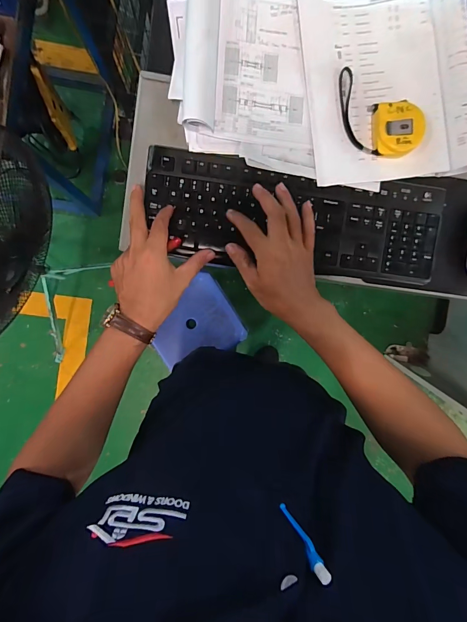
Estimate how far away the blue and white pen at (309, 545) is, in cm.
21.6
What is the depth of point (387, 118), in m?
0.45
